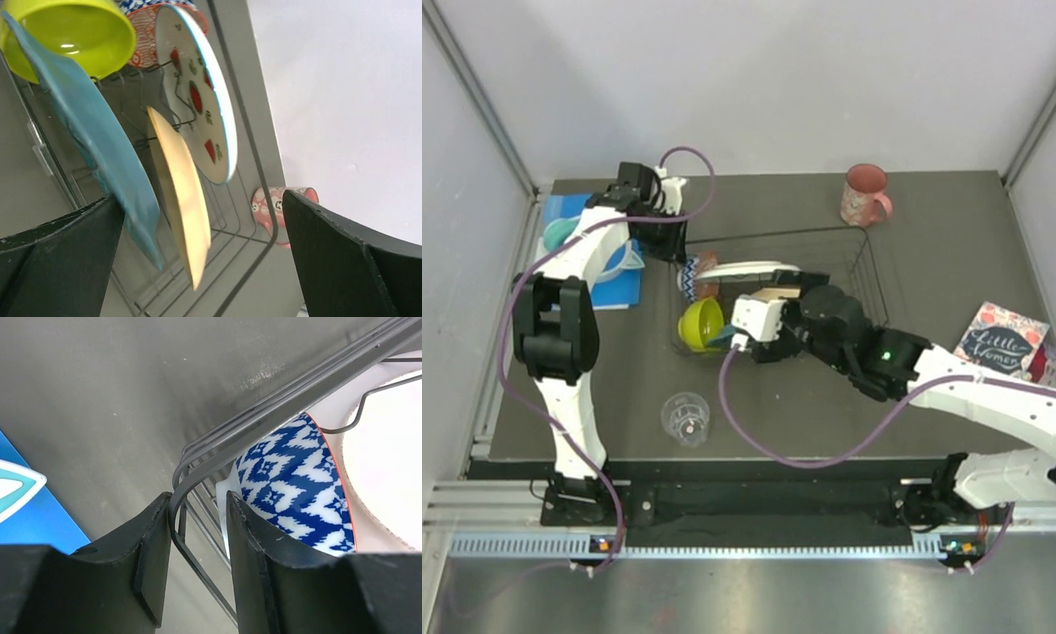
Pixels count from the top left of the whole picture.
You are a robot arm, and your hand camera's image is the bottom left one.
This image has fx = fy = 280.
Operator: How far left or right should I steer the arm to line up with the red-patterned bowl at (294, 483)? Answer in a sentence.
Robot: The TCP must translate sideways to align with the red-patterned bowl at (294, 483), by 4.7 centimetres right.
